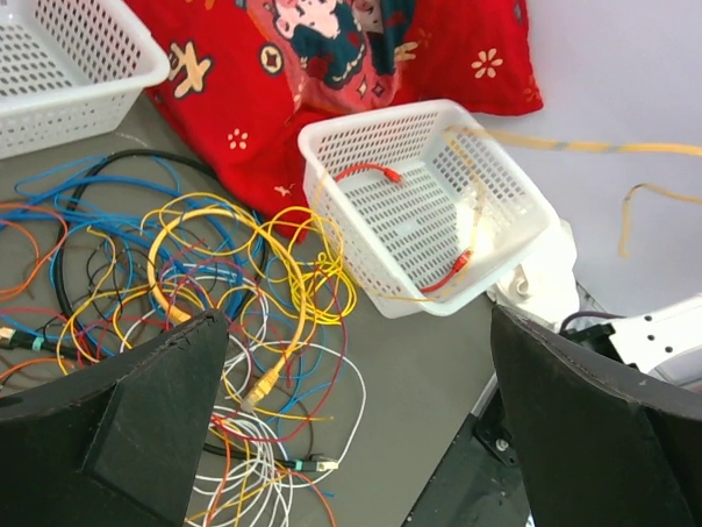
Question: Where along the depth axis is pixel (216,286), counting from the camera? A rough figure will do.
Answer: roughly 47cm

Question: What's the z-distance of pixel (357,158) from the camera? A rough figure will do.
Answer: roughly 62cm

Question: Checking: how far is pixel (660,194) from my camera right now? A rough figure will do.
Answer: roughly 67cm

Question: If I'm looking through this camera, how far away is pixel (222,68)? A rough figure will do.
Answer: roughly 51cm

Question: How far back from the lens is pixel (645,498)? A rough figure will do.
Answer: roughly 7cm

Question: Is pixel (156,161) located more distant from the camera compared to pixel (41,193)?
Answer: yes

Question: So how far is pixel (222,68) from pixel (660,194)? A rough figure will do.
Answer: roughly 64cm

